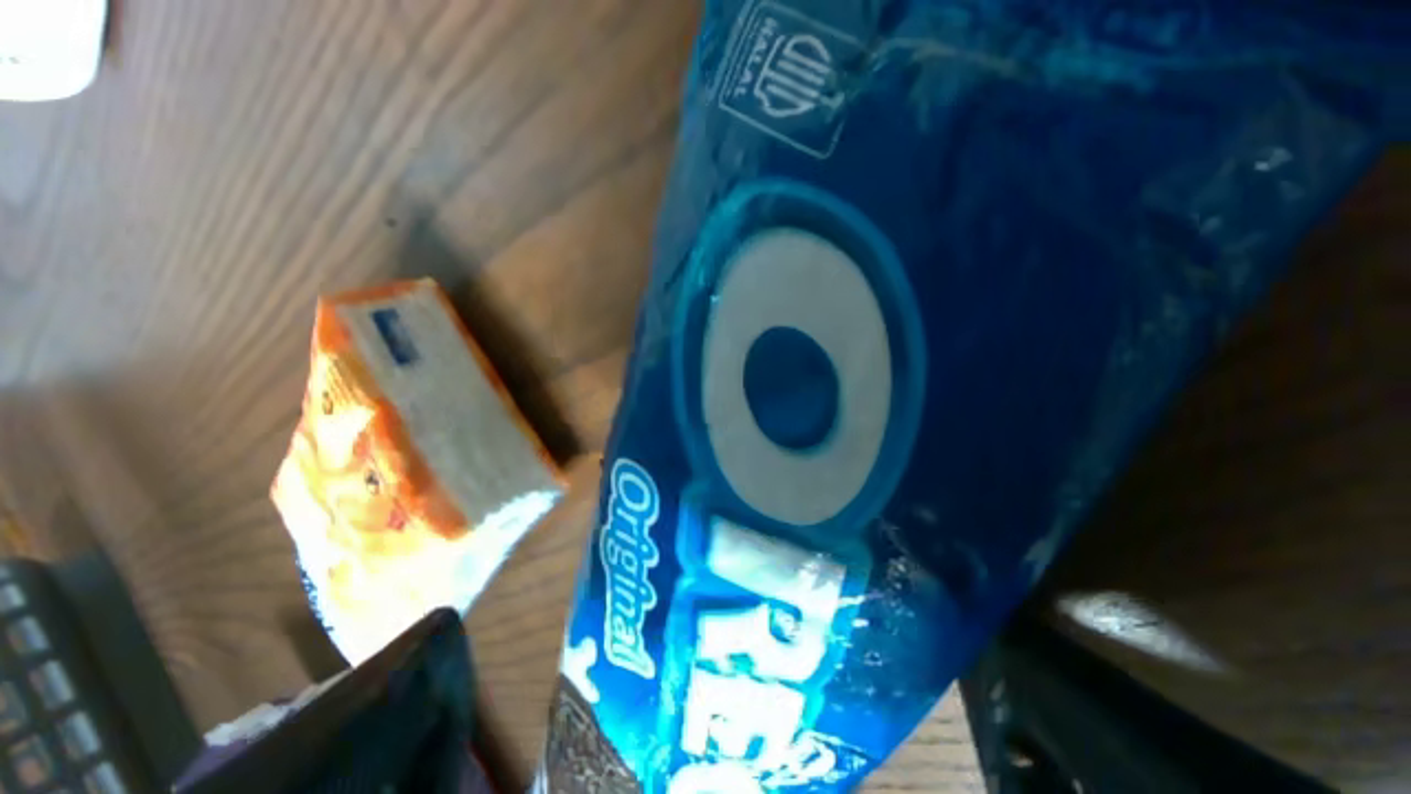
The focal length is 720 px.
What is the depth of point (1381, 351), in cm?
6.2
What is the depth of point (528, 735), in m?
0.184
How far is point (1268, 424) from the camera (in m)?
0.068
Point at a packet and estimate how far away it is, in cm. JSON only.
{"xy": [419, 481], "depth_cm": 11.9}
